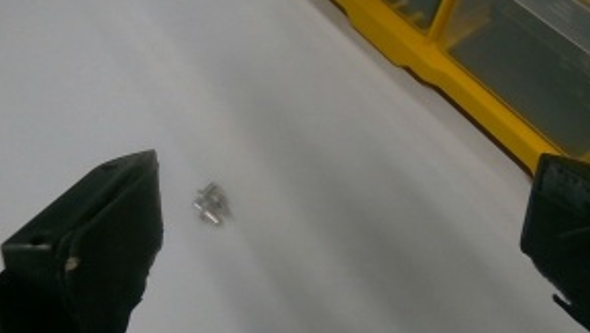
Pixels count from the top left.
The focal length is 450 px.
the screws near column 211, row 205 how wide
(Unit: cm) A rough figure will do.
That'd be about 2 cm.
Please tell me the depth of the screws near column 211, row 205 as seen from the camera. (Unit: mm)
The camera is 250 mm from the screws near column 211, row 205.
